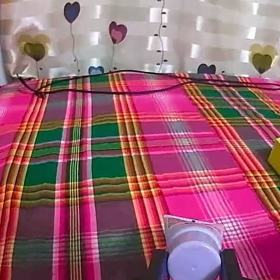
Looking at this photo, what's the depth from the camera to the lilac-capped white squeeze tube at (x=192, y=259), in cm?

10.4

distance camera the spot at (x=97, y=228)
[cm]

23.4

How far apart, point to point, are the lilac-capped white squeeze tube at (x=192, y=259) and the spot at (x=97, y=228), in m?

0.145

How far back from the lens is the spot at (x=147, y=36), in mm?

567

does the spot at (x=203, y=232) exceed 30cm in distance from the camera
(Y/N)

N

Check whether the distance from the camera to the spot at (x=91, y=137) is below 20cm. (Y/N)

N

